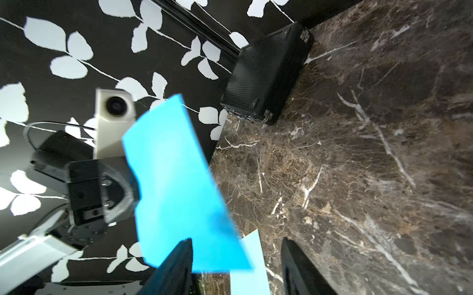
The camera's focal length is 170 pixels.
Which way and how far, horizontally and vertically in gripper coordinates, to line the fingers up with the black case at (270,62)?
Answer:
right by 0.080 meters and up by 0.090 meters
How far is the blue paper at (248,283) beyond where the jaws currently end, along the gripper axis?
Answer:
0.123 meters
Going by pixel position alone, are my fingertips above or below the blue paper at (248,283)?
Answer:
above
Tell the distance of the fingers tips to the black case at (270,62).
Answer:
0.389 meters
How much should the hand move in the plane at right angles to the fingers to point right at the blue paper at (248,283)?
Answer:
right by 0.027 meters and down by 0.277 meters
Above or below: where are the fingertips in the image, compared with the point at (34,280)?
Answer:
above
